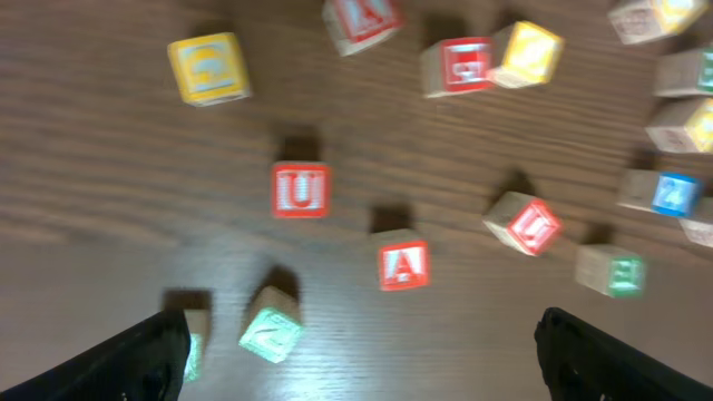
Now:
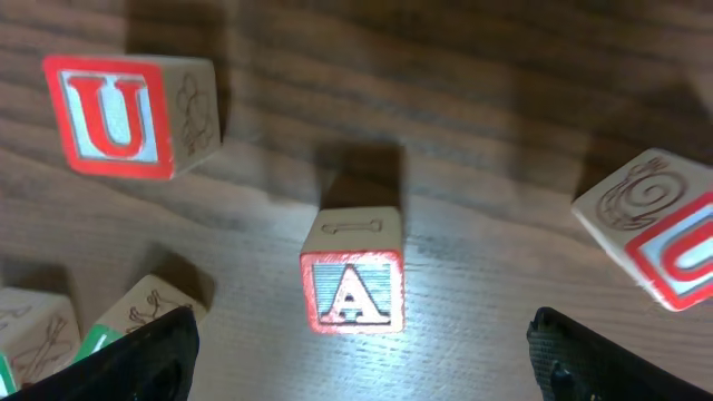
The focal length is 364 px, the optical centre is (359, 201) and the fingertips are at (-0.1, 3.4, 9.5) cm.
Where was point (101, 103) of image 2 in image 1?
[296, 184]
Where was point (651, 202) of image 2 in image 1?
[511, 210]
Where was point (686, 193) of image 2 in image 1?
[522, 205]
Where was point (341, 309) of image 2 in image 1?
[397, 275]
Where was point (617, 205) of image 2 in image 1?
[500, 214]
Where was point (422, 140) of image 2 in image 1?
[419, 195]
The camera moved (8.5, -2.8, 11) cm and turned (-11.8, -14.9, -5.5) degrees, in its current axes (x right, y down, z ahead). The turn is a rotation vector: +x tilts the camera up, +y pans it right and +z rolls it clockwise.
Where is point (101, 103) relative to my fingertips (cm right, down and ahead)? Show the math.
Match in image 1: (296, 184)
Lens distortion: small
Corrected for the turn = (296, 184) rotated by (11.8, 14.9, 5.5) degrees = (397, 106)
Shift in x = 397 - 101 = 296 px
Pixels from centre = 397 - 359 = 38 px
Depth = (focal length * move right - pixels from centre * move ahead) / shift = (364 * 8.5 - 38 * 11) / 296 = (3094 - 418) / 296 = 2676 / 296 = 9.0 cm
Right of the camera = (x - centre x) * depth / focal length = (101 - 359) * 9.0 / 364 = -6.4 cm
Down from the camera = (y - centre y) * depth / focal length = (103 - 201) * 9.0 / 364 = -2.4 cm
Offset = (right, down, depth) - fingertips = (-6.4, -2.4, 9.0) - (-0.1, 3.4, 9.5) = (-6.3, -5.8, -0.5) cm
Would the fingertips close on that exact spot? no
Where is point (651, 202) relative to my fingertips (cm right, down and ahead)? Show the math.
Match in image 1: (511, 210)
Lens distortion: small
Corrected for the turn = (511, 210) rotated by (11.8, 14.9, 5.5) degrees = (644, 152)
Shift in y = 152 - 202 = -50 px
Pixels from centre = 152 - 201 = -49 px
Depth = (focal length * move down - pixels from centre * move ahead) / shift = (364 * (-2.8) - (-49) * 11) / (-50) = (-1019.2 - (-539)) / (-50) = -480.2 / (-50) = 9.6 cm
Right of the camera = (x - centre x) * depth / focal length = (651 - 359) * 9.6 / 364 = 7.7 cm
Down from the camera = (y - centre y) * depth / focal length = (202 - 201) * 9.6 / 364 = 0.0 cm
Offset = (right, down, depth) - fingertips = (7.7, 0.0, 9.6) - (-0.1, 3.4, 9.5) = (7.8, -3.4, 0.1) cm
Would the fingertips close on that exact spot? no
